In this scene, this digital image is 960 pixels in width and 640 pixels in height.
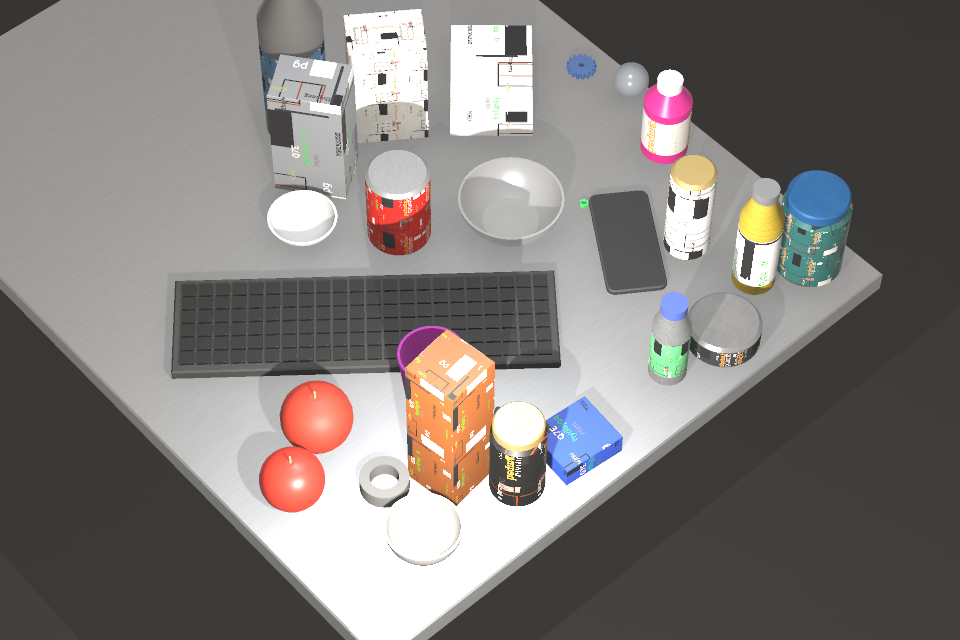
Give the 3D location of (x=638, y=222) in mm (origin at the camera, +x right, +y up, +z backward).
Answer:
(185, 114, -2912)

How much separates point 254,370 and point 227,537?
97.4cm

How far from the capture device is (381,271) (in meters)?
2.878

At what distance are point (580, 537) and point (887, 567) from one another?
45.4 cm

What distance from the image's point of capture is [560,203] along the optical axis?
289.1 cm

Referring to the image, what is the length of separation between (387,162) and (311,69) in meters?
0.138

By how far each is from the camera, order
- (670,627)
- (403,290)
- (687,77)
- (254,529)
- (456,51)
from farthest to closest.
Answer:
(687,77)
(670,627)
(456,51)
(403,290)
(254,529)

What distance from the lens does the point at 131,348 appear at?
2810mm

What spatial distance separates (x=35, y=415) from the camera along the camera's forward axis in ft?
12.584

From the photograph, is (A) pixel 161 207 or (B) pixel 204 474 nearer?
(B) pixel 204 474

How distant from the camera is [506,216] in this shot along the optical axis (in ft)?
9.587

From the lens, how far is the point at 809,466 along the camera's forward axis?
378.7cm

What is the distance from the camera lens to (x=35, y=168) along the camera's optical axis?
9.736ft

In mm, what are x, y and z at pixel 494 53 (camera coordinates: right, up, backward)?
(18, 325, -3046)

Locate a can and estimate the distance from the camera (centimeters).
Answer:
(690, 207), 280.8 centimeters

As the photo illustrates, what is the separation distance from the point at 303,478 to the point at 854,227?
166.7cm

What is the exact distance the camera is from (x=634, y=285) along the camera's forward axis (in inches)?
112.48

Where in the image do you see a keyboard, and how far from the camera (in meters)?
(358, 322), 2.813 meters

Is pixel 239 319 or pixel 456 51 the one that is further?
pixel 456 51
